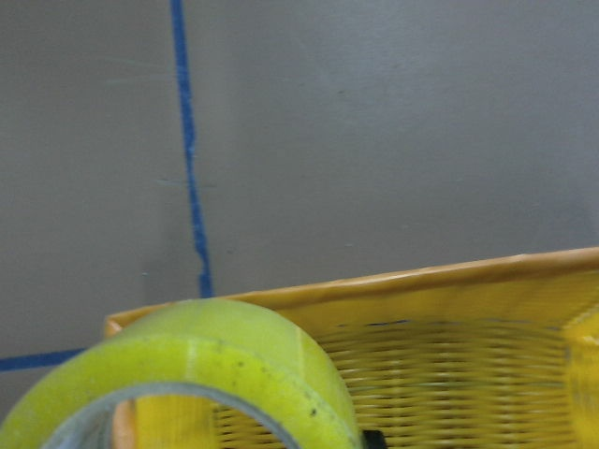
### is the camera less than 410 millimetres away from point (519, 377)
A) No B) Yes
B

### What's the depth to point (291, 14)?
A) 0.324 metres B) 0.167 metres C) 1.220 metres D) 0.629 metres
A

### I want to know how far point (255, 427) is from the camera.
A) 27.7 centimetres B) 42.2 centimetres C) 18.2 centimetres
A

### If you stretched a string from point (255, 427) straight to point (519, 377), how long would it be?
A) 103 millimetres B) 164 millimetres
B

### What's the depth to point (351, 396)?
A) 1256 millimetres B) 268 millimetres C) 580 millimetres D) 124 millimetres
B

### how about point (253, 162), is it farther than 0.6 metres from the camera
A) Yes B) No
B

